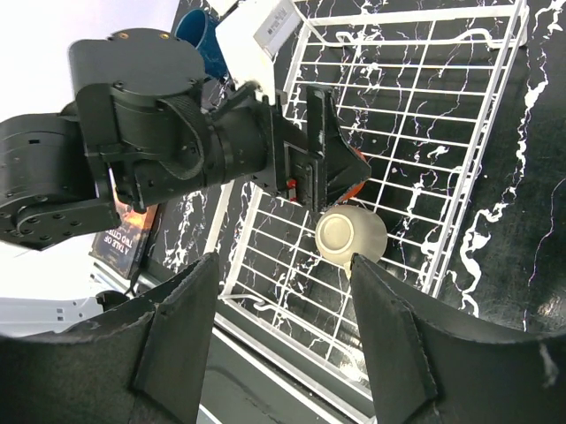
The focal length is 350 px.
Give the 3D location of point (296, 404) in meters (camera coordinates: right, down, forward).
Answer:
(0.013, 0.245, 0.447)

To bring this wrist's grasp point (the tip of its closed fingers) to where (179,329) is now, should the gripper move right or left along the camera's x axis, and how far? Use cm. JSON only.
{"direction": "left", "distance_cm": 2.8}

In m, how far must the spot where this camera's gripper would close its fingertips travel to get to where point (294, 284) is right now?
0.339

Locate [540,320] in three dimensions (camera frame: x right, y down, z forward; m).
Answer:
(0.235, 0.096, 0.316)

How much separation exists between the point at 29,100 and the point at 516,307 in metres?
0.818

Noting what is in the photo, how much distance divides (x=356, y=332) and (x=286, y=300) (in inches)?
4.32

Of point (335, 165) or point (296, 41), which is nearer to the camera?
point (335, 165)

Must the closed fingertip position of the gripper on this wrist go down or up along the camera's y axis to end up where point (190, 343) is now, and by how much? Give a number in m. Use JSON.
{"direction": "down", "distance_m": 0.020}

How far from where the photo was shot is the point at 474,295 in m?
0.350

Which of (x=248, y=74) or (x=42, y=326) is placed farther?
(x=42, y=326)

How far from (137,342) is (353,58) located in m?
0.489

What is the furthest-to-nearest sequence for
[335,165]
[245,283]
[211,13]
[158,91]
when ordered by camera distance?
[211,13] → [245,283] → [335,165] → [158,91]

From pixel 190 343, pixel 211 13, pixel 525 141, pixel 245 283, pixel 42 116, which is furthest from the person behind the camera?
pixel 211 13

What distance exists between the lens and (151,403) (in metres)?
0.077

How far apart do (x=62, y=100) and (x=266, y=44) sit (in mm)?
618

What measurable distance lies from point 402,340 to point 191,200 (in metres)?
0.596

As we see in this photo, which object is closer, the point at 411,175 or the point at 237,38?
the point at 237,38

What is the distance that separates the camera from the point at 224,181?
0.273 metres

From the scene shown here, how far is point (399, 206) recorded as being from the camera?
1.342ft

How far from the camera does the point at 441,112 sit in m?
0.395

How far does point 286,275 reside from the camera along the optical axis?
48.9 centimetres

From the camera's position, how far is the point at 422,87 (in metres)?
0.413

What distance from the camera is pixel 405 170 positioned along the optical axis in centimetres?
41.1

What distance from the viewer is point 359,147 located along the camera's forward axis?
0.451 meters

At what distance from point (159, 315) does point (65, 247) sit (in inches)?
31.97

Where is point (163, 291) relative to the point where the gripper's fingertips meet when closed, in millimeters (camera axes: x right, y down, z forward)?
(-34, 2, -50)

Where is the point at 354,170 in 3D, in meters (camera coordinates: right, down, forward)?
(0.061, -0.041, 0.311)
